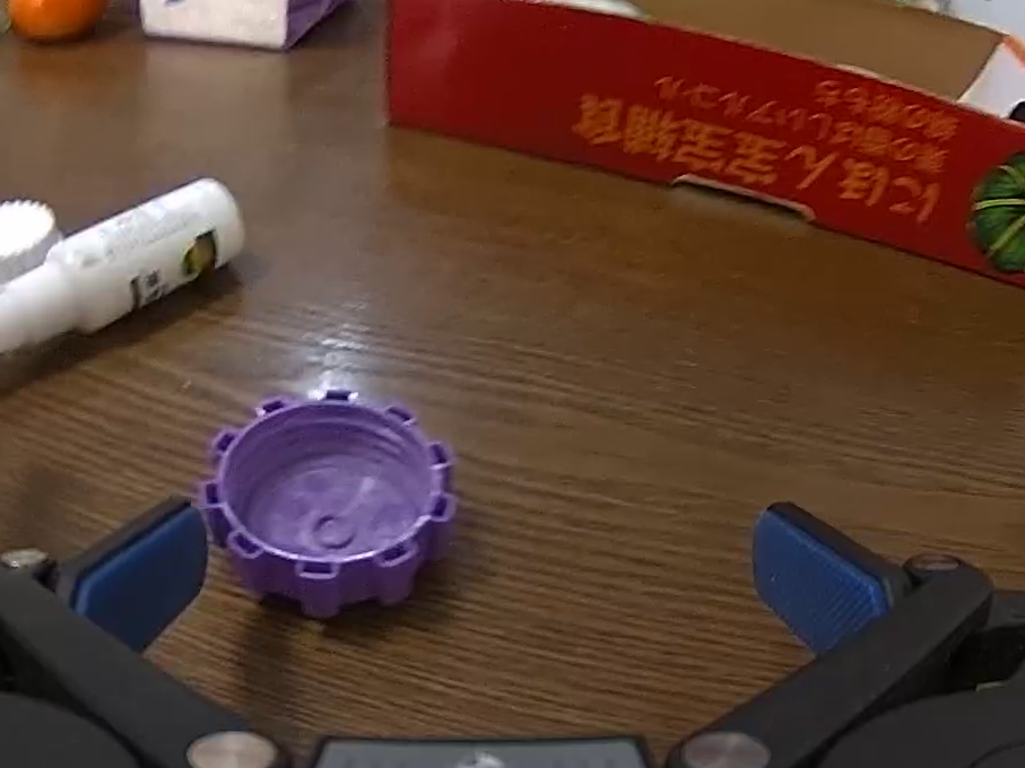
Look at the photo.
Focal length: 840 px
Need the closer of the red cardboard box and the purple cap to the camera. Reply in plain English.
The purple cap sits closer.
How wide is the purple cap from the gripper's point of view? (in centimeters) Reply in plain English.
Roughly 5.3 cm.
